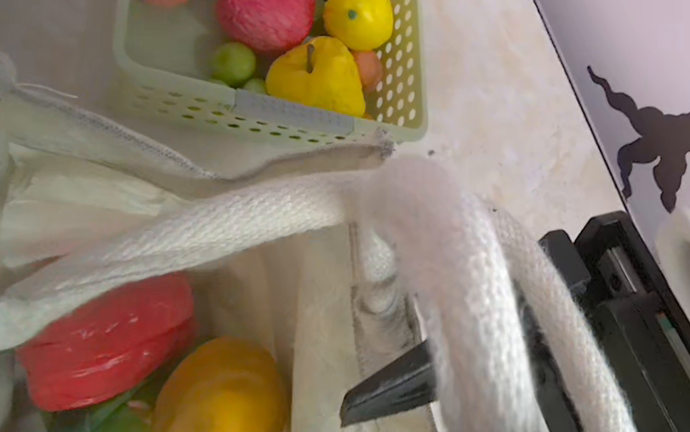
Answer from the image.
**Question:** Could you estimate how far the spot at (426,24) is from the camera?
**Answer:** Approximately 0.598 m.

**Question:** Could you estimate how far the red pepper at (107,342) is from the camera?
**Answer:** Approximately 0.335 m.

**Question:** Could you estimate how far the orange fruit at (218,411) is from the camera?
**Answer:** Approximately 0.321 m.

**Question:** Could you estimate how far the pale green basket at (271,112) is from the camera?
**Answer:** Approximately 0.404 m.

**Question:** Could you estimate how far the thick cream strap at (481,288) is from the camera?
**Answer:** Approximately 0.093 m.

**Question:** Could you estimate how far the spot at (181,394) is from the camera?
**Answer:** Approximately 0.331 m.

